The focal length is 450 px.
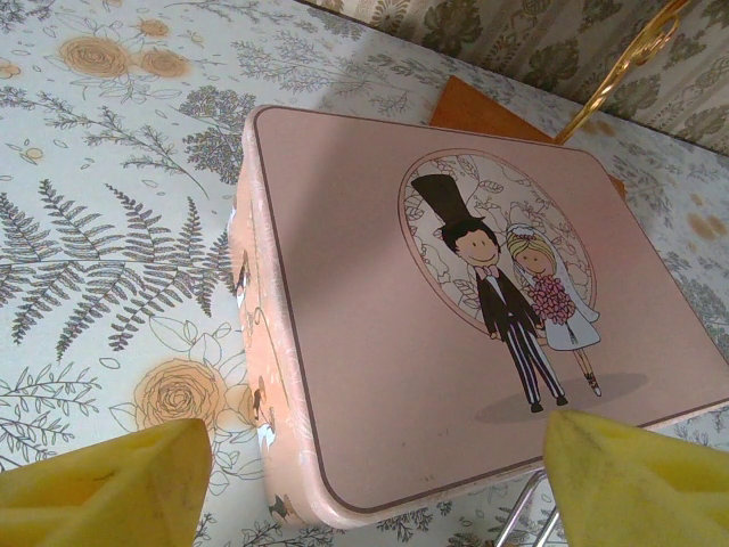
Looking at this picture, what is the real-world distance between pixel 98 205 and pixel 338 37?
0.934ft

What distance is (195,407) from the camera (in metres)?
0.208

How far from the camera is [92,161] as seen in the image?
252 mm

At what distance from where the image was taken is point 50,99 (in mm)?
262

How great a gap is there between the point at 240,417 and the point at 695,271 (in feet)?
1.551

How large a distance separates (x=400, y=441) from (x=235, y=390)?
104 millimetres

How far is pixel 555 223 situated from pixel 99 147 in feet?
0.875

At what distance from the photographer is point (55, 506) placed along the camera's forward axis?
0.064 m

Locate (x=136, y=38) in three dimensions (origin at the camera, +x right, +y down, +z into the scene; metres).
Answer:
(-0.167, -0.169, 0.315)

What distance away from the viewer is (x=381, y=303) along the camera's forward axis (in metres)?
0.173

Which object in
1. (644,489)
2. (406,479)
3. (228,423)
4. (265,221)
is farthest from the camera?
(228,423)

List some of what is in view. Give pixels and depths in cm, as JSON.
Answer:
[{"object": "box", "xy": [456, 319], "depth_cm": 18.4}]

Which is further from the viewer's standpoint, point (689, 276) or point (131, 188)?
point (689, 276)

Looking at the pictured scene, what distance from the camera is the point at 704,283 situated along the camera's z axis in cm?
45.1

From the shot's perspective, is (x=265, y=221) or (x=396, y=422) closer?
(x=396, y=422)

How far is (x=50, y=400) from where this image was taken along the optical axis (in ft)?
0.615

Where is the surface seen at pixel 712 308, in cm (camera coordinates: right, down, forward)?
(33.9, 3.4, 43.2)

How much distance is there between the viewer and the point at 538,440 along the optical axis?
17.0 centimetres
